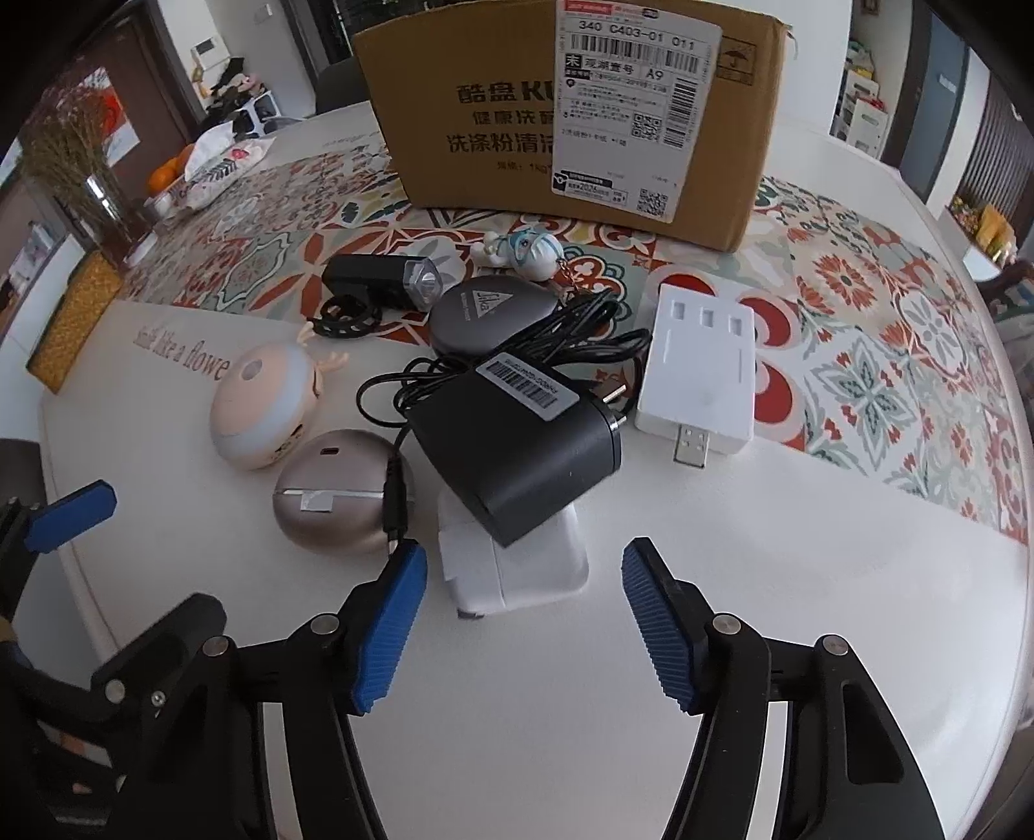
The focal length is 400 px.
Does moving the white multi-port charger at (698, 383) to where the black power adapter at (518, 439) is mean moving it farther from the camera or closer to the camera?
Closer.
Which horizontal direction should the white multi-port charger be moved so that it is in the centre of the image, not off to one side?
Left.
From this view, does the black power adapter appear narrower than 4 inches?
Yep.
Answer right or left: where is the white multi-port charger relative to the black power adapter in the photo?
Right.
